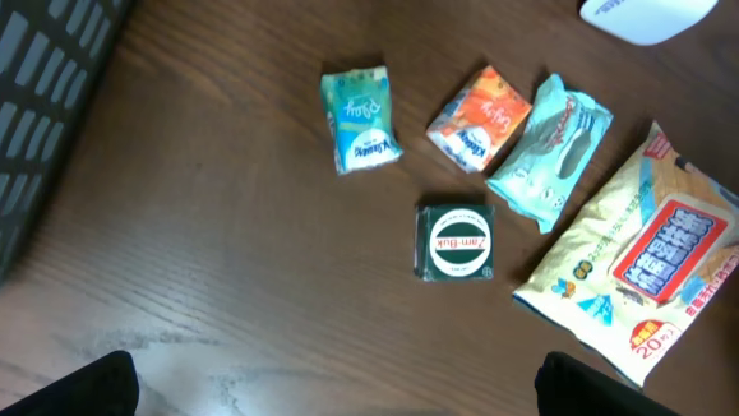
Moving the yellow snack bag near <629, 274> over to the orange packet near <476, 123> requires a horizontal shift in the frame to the left.
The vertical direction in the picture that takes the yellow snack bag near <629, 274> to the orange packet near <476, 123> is up.
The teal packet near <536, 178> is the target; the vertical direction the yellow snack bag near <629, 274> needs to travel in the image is up.
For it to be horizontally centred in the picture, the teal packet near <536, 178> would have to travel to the left.
